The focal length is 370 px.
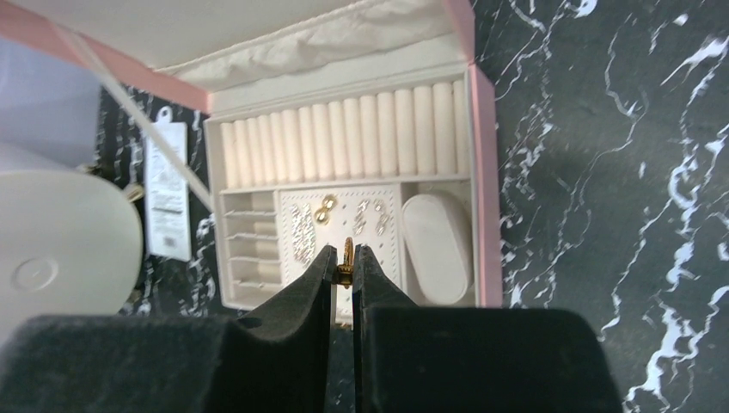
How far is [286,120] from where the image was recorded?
0.297 metres

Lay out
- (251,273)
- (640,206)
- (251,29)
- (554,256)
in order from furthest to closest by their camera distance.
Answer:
1. (251,273)
2. (554,256)
3. (640,206)
4. (251,29)

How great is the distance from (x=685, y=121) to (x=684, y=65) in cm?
3.5

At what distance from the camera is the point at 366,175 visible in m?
0.269

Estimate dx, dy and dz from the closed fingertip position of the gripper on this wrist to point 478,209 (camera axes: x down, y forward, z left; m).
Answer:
(-0.018, 0.076, -0.076)

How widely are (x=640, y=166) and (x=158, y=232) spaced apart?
522 mm

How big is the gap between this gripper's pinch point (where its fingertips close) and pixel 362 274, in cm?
4.1

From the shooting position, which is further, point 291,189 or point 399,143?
point 291,189

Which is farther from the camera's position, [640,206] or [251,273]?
[251,273]

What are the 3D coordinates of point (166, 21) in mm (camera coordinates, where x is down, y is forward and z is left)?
(-111, 216, 116)

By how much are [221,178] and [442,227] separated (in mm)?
202

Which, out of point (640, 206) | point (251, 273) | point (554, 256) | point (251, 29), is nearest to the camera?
point (251, 29)

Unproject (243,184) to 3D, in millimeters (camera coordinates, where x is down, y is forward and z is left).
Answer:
(-22, 324, 106)

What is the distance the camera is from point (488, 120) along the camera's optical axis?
259 mm

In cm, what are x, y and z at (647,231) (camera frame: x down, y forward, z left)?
(1.5, 25.4, -19.4)

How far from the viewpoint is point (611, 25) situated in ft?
0.823

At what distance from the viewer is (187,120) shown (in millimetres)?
451

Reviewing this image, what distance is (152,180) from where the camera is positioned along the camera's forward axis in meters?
0.484

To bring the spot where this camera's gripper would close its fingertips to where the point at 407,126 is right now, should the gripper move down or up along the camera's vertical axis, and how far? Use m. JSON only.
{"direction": "up", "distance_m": 0.074}

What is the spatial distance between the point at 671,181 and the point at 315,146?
249 millimetres

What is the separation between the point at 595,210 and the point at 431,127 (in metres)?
0.135

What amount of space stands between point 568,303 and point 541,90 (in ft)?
0.529

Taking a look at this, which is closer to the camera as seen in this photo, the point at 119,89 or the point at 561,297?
the point at 119,89

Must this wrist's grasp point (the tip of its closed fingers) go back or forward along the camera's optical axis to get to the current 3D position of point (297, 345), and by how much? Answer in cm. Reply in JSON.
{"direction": "back", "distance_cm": 9.4}

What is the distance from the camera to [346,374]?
383 millimetres

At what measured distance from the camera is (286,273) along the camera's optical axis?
300 mm

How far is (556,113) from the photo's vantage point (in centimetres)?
27.1
